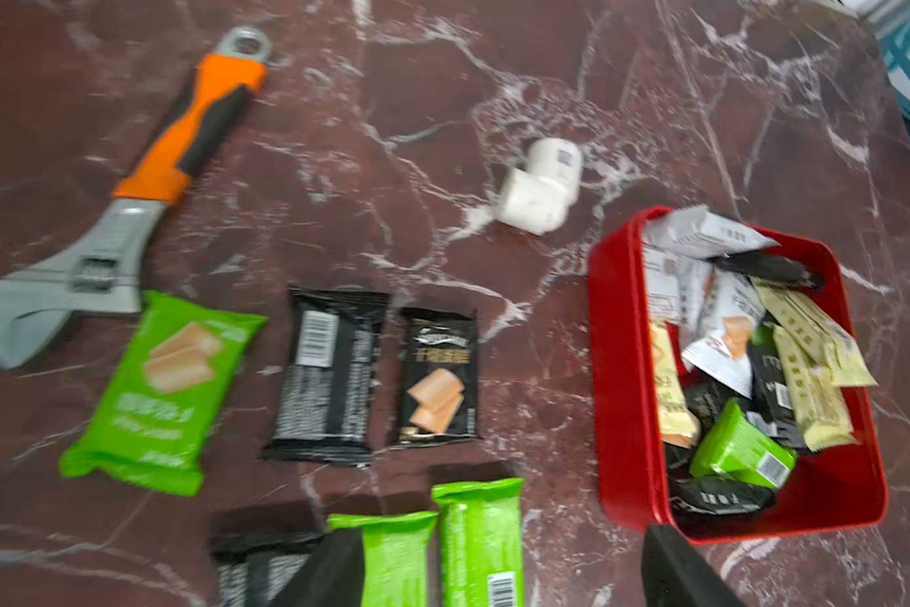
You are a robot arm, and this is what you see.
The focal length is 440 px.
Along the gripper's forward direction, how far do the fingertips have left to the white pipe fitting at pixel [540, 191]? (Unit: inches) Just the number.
8.5
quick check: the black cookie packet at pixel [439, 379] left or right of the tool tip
left
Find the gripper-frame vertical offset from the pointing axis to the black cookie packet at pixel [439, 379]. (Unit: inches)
down 2.5
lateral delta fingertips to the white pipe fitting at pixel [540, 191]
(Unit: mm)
right 25
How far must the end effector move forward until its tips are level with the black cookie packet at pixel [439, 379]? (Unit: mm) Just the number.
137
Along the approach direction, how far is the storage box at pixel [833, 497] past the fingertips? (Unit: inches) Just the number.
6.3
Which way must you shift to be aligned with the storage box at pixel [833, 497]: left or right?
right
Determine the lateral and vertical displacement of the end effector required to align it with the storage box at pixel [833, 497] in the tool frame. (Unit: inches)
right 9.4; down 7.0
